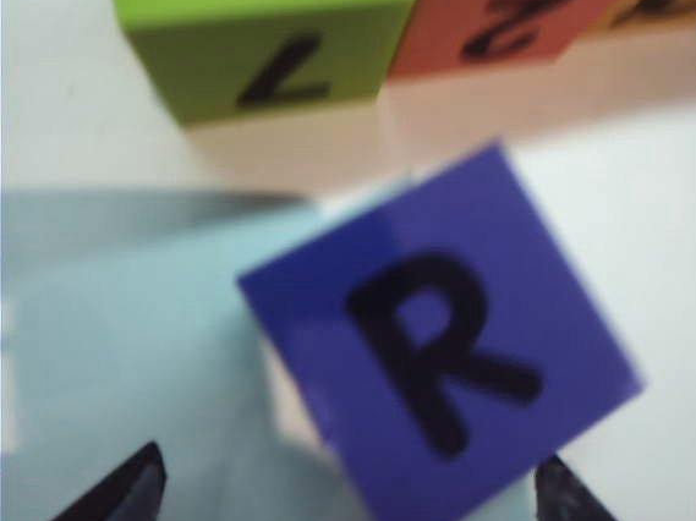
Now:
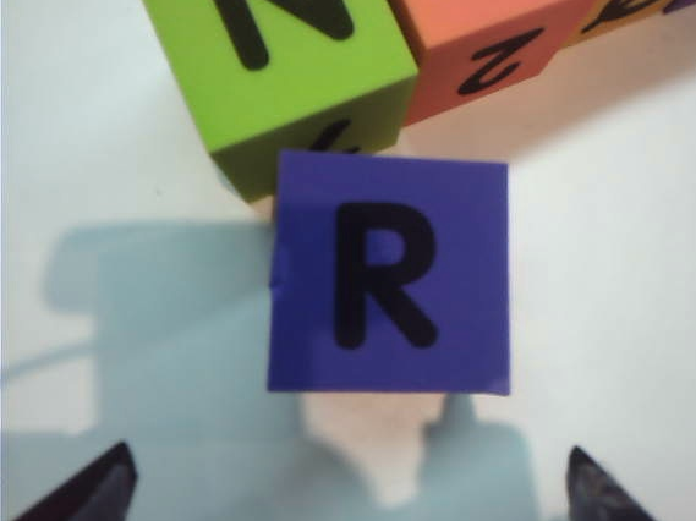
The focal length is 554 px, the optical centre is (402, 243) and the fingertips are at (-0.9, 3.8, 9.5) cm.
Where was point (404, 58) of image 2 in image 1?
out of view
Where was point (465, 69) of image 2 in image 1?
[475, 18]
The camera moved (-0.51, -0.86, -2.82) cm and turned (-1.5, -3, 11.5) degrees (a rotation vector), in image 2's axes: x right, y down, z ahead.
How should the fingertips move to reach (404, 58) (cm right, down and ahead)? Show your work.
Same point in image 1: out of view, so can't triangulate
Depth by eye ~ 12.5 cm
Right of the camera = (x - centre x) * depth / focal length = (404 - 402) * 12.5 / 554 = 0.0 cm
Down from the camera = (y - centre y) * depth / focal length = (58 - 243) * 12.5 / 554 = -4.2 cm
Offset = (right, down, depth) - fingertips = (0.0, -4.2, 12.5) - (-0.9, 3.8, 9.5) = (0.9, -8.0, 3.0) cm
Between the fingers? no
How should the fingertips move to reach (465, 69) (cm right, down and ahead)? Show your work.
Same point in image 1: (475, 18)
Lens distortion: small
Without the rotation = (475, 18) rotated by (1.5, 3, -11.5) degrees = (457, -14)
Shift in y = -14 - 69 = -83 px
Pixels from centre = -14 - 243 = -257 px
Depth = (focal length * move down - pixels from centre * move ahead) / shift = (554 * (-0.86) - (-257) * (-2.82)) / (-83) = (-476.44 - 724.74) / (-83) = -1201.18 / (-83) = 14.5 cm
Right of the camera = (x - centre x) * depth / focal length = (465 - 402) * 14.5 / 554 = 1.6 cm
Down from the camera = (y - centre y) * depth / focal length = (69 - 243) * 14.5 / 554 = -4.6 cm
Offset = (right, down, depth) - fingertips = (1.6, -4.6, 14.5) - (-0.9, 3.8, 9.5) = (2.5, -8.4, 5.0) cm
Between the fingers? no
